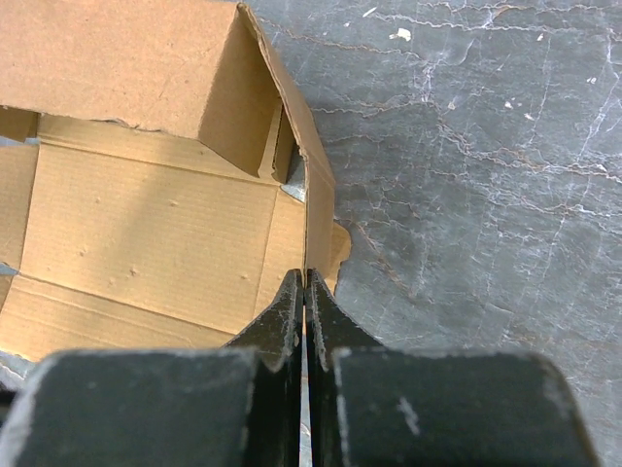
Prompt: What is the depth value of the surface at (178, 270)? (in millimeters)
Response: 234 millimeters

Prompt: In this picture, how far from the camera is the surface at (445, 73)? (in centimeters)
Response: 18.9 centimeters

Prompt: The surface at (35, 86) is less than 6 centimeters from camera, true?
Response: no

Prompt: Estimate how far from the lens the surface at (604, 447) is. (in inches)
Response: 1.1 inches

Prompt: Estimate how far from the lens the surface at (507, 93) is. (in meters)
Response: 0.180 meters

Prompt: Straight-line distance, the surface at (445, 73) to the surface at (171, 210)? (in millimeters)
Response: 172 millimeters

